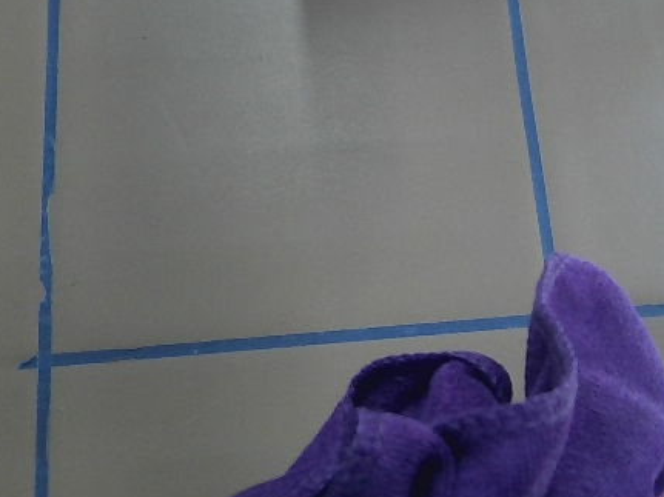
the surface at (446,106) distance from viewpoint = 609 millimetres.
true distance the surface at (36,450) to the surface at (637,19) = 619 millimetres.
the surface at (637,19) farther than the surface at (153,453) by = 90 millimetres.
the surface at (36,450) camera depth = 540 millimetres.
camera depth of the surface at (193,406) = 550 millimetres.
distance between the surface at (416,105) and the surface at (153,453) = 352 millimetres.
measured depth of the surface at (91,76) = 605 millimetres.
